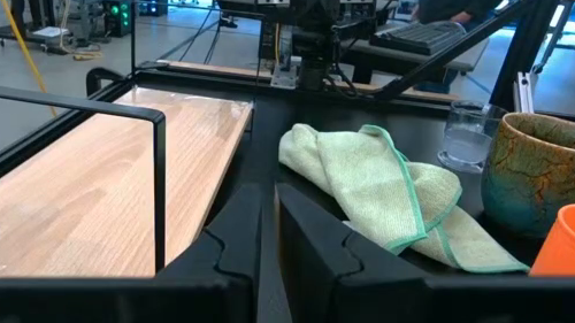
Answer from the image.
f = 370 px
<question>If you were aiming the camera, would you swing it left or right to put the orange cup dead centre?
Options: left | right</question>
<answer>right</answer>
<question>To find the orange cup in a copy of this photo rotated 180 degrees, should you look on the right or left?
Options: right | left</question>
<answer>left</answer>
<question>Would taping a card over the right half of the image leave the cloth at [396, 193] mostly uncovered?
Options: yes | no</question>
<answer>no</answer>
